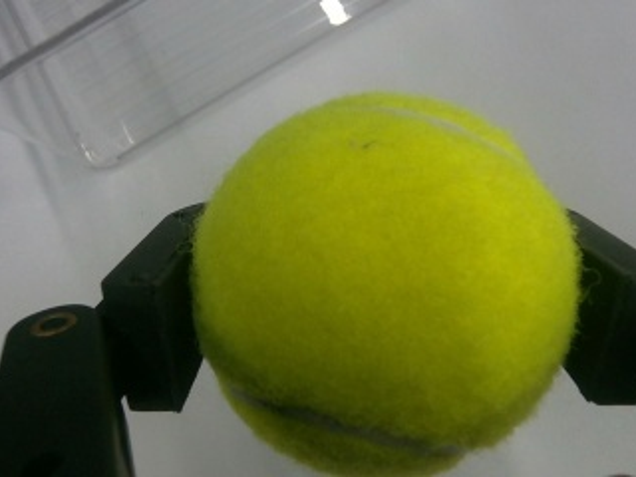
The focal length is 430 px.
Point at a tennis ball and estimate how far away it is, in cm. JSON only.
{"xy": [386, 269], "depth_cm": 6.0}
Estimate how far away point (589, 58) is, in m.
0.183
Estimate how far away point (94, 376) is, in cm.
6.0
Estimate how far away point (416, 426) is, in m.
0.060
